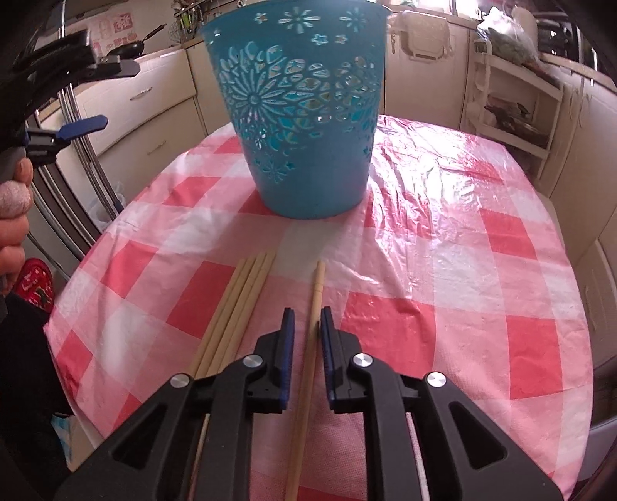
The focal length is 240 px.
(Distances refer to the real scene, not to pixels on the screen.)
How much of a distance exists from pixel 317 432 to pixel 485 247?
0.174 m

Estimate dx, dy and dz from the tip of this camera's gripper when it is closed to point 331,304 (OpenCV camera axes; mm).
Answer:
(12, -10, 7)

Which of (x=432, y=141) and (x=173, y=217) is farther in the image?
(x=432, y=141)

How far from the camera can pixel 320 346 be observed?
120mm

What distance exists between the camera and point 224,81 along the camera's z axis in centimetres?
11.0

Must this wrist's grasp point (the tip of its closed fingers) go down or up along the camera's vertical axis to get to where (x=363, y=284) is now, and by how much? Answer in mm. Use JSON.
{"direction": "up", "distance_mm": 20}

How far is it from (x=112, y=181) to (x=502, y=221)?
4.342 ft

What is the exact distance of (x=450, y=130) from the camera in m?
0.296

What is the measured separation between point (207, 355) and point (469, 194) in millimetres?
259

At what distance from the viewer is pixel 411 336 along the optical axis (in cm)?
11.6

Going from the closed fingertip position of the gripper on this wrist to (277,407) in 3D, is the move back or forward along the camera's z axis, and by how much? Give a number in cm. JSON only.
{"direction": "back", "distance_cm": 6.4}

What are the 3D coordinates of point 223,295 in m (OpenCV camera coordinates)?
(-0.054, 0.024, 0.144)

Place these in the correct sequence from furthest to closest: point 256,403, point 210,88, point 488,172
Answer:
point 210,88
point 488,172
point 256,403

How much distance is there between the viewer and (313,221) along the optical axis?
18.4cm

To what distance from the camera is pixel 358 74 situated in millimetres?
101

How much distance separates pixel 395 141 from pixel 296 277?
0.778ft

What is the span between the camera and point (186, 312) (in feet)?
0.457

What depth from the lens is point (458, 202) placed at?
18.5 cm

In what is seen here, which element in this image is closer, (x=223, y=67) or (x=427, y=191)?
(x=223, y=67)

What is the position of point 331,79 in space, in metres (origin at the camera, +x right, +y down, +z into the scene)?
(0.012, -0.095, 0.100)

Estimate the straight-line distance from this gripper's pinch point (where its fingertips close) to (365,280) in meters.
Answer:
0.044

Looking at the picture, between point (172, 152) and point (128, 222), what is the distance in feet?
4.010

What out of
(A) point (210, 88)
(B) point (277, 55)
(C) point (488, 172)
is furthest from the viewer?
(A) point (210, 88)

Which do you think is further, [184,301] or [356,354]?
[184,301]

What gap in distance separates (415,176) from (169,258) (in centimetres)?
24.3

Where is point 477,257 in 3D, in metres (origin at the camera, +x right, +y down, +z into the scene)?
(0.126, -0.001, 0.144)

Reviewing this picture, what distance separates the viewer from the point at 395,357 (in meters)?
0.110
